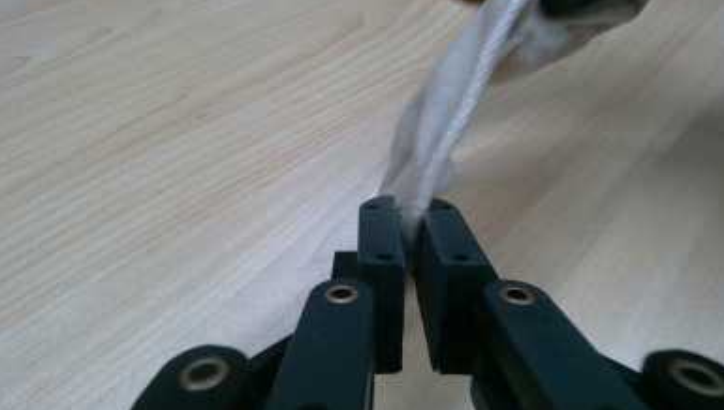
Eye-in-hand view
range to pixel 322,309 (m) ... 0.069
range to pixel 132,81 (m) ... 0.233
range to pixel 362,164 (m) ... 0.199
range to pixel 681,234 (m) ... 0.180
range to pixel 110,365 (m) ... 0.139
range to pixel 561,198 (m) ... 0.190
